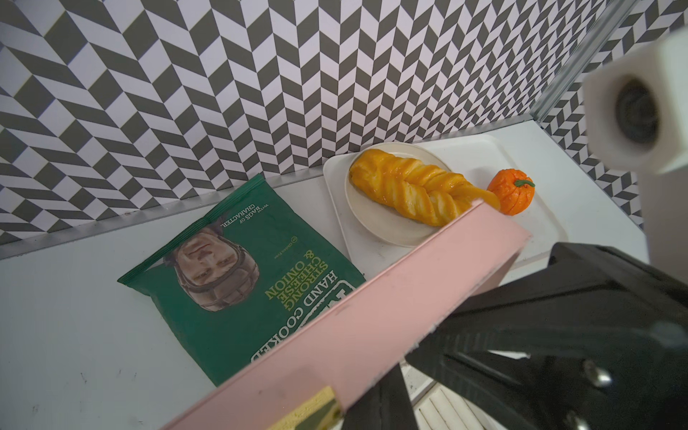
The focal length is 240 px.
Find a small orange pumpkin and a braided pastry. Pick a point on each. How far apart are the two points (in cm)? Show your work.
Small orange pumpkin: at (511, 192), depth ~ 39.6 cm
Braided pastry: at (417, 192), depth ~ 37.0 cm
Offset across the image ~ 16.0 cm
Depth offset = 39.6 - 37.0 = 2.6 cm
Distance = sqrt(offset across the image**2 + depth offset**2) = sqrt(16.0**2 + 2.6**2) = 16.2 cm
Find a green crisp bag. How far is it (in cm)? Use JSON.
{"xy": [242, 317], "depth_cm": 28.3}
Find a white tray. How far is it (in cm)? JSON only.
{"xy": [484, 156], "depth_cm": 50.9}
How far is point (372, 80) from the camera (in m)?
0.34
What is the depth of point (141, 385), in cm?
25.2
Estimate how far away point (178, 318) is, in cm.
27.1
